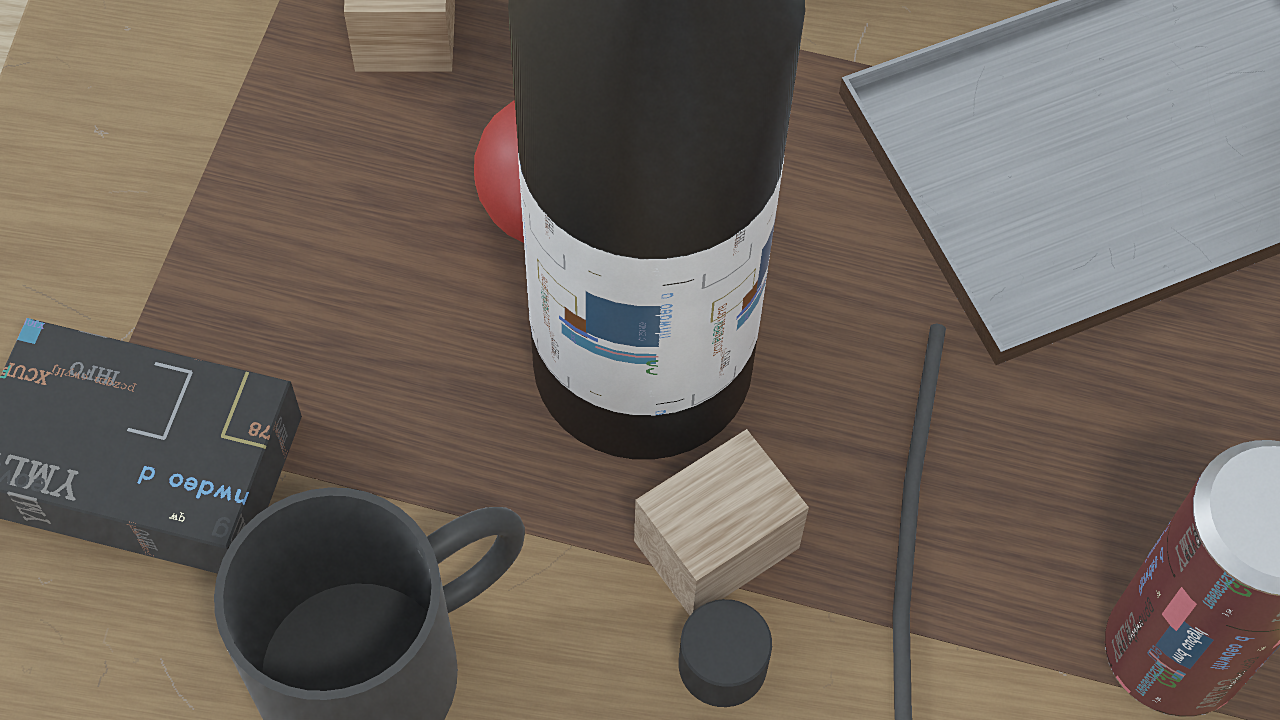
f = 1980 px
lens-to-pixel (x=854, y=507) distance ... 0.765 meters
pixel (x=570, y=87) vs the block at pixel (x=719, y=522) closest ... Pixel (x=570, y=87)
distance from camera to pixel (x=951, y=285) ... 0.809 meters
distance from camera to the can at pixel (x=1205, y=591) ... 0.635 meters
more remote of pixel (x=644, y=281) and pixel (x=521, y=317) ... Pixel (x=521, y=317)
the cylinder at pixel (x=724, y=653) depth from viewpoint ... 0.711 meters
